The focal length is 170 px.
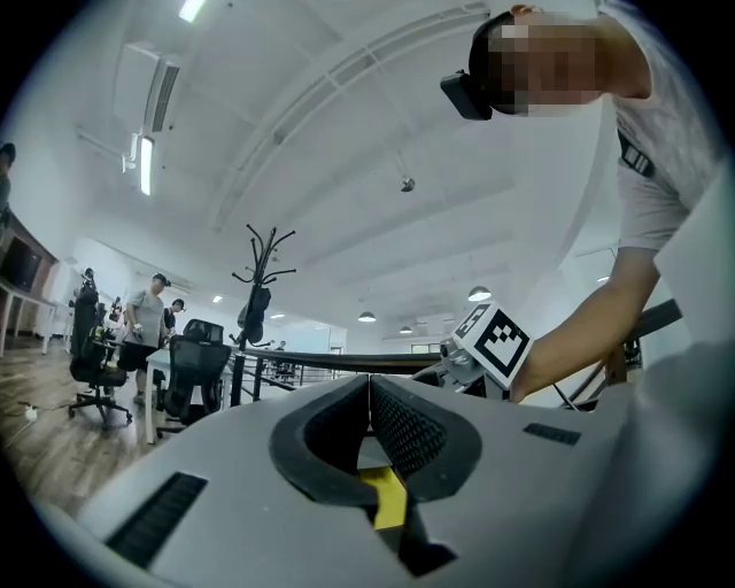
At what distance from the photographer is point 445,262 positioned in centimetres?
456.0

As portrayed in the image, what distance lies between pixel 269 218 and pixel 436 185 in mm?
3507

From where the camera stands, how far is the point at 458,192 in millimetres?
2788

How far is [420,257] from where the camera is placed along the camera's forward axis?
456.9 centimetres

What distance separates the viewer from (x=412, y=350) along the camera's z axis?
23.700 feet

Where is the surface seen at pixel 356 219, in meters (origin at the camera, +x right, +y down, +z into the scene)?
(-0.260, -1.580, 3.571)

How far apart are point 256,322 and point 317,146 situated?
269.5 centimetres

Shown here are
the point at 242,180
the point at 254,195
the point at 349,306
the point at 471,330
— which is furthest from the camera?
the point at 349,306

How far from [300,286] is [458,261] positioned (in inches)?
196.73

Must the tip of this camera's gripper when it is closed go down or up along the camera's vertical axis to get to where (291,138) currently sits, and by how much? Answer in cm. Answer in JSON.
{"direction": "up", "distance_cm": 232.5}

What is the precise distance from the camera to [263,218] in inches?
132.32

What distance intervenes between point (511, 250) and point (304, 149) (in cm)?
519.2

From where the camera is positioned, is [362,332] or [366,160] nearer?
[366,160]

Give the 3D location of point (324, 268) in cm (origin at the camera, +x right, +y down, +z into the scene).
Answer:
(-138.1, -78.6, 531.0)

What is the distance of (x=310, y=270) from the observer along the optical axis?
216.13 inches

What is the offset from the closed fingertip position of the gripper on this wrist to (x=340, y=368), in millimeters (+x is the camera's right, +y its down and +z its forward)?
(-152, 331, 737)

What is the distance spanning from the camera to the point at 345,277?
5.740 meters

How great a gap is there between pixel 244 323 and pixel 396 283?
5148mm

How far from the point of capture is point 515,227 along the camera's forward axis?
10.628 ft

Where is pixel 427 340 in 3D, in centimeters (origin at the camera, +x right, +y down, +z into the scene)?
(254.2, 203.8, 714.0)

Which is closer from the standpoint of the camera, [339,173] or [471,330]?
[471,330]

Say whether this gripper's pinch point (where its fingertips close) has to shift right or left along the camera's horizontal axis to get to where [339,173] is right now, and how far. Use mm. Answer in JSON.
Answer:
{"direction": "left", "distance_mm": 501}

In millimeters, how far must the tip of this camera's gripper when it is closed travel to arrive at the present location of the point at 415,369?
593

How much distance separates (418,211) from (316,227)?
2272 millimetres

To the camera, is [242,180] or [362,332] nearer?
[242,180]

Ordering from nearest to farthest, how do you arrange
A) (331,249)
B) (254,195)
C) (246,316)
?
1. (246,316)
2. (254,195)
3. (331,249)

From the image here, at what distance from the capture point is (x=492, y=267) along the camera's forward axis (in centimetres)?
443.2
